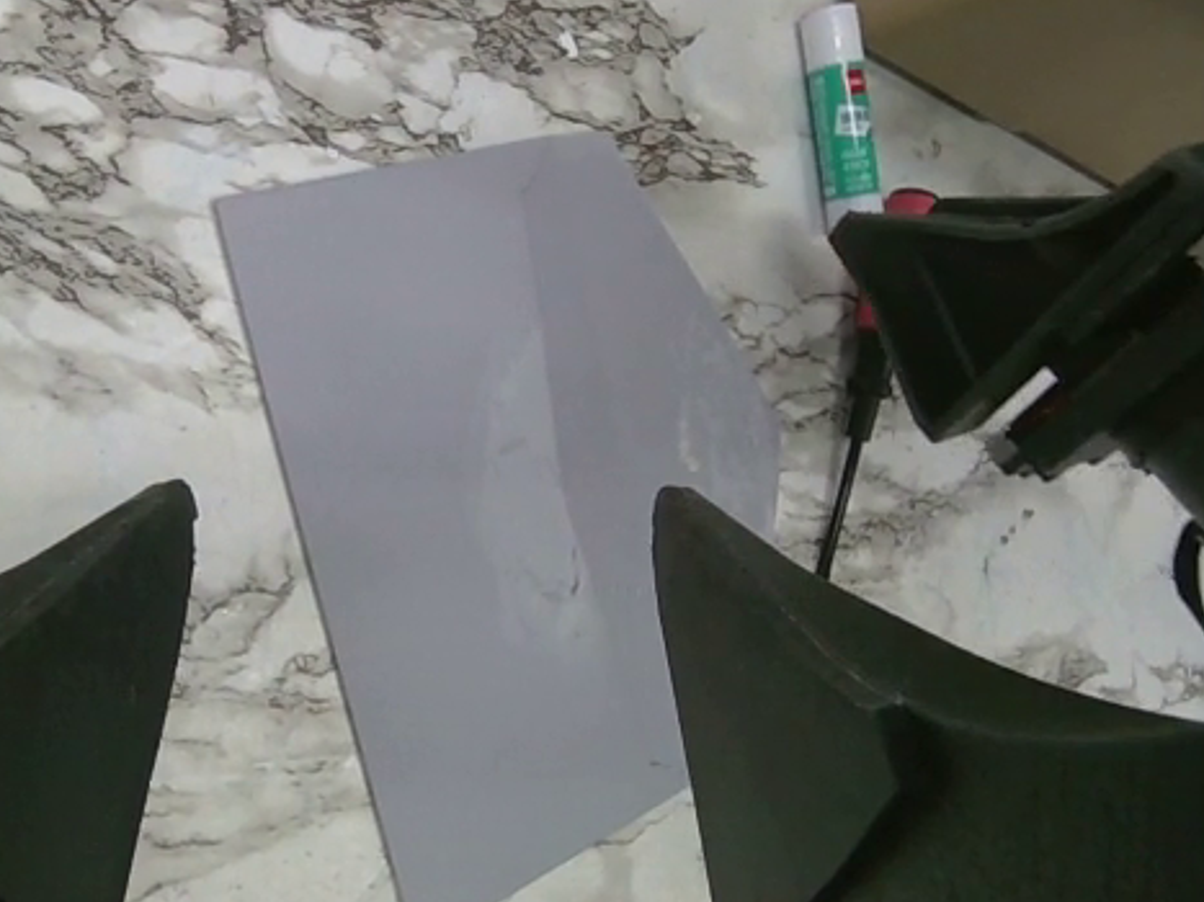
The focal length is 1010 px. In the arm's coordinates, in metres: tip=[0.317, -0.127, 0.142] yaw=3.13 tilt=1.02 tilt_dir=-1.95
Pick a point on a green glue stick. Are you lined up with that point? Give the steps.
Green glue stick: at (834, 57)
Spot straight below the gripper: (184, 474)
Error right in the picture: about 0.226 m
Error up in the picture: about 0.146 m
Picture right, in the arm's axes = (cos(yaw), sin(yaw)) = (cos(3.13), sin(3.13)) = (-1.000, 0.012)
Picture up, in the arm's axes = (-sin(yaw), cos(yaw)) = (-0.012, -1.000)
Move = error right * picture right + error up * picture up = 0.226 * (-1.000, 0.012) + 0.146 * (-0.012, -1.000) = (-0.228, -0.143) m
Goal = tip + move = (0.317, -0.127) + (-0.228, -0.143) = (0.089, -0.270) m
Distance to move = sqrt((-0.228)^2 + (-0.143)^2) = 0.269 m
Lined up (within 0.02 m)? 0.269 >= 0.02, so no
